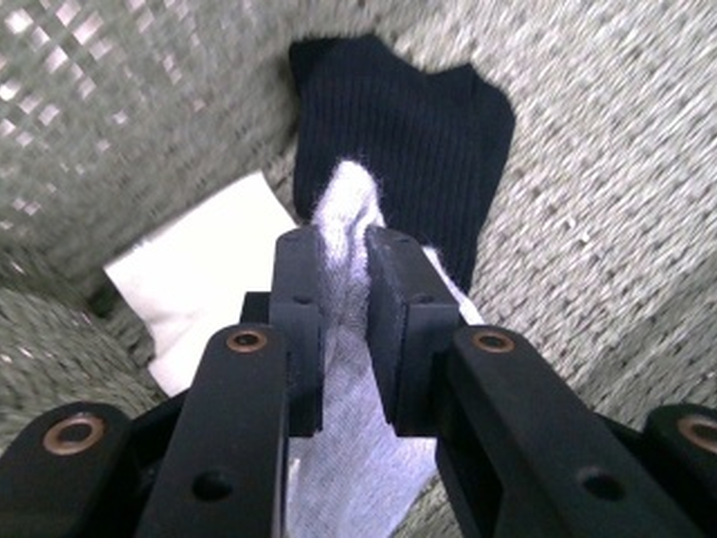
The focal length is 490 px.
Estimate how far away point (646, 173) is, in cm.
21.7
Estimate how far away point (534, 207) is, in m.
0.217
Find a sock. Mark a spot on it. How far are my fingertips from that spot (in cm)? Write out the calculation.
Where the fingertips would meet: at (352, 277), depth ≈ 11.2 cm
Sock: at (422, 126), depth ≈ 19.0 cm
Forward = object depth - fingertip depth = 19.0 - 11.2 = 7.8 cm
Right of the fingertips ≈ 3.4 cm
Down from the fingertips ≈ -5.8 cm
Straight-line distance = √(forward² + right² + down²) = √(7.8² + 3.4² + (-5.8)²) = 10.3 cm
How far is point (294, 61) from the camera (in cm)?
19.5
